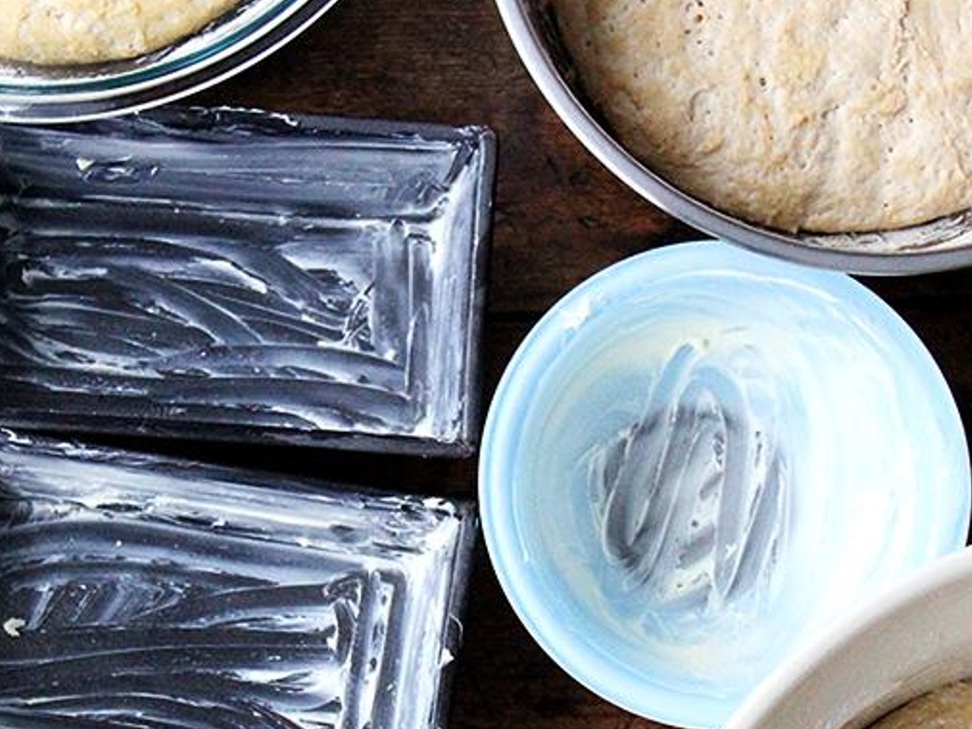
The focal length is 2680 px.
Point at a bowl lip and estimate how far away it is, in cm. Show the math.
Location: (516, 409)
Endpoints: (524, 625), (841, 272)
Apparent size = √((841 - 524)² + (625 - 272)²) = 474 px
True size ≈ 17.2 cm
Distance = focal length × true size / apparent size = 2680 × 17.2 / 474 = 97.2 cm
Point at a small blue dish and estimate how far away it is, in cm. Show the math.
Location: (710, 473)
Endpoints: (511, 598), (918, 339)
Apparent size = √((918 - 511)² + (598 - 339)²) = 482 px
True size ≈ 17.9 cm
Distance = focal length × true size / apparent size = 2680 × 17.9 / 482 = 99.5 cm
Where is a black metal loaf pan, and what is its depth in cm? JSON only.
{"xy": [145, 630], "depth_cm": 99.9}
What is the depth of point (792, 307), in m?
0.987
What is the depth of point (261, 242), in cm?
101.3
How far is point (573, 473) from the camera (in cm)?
99.7
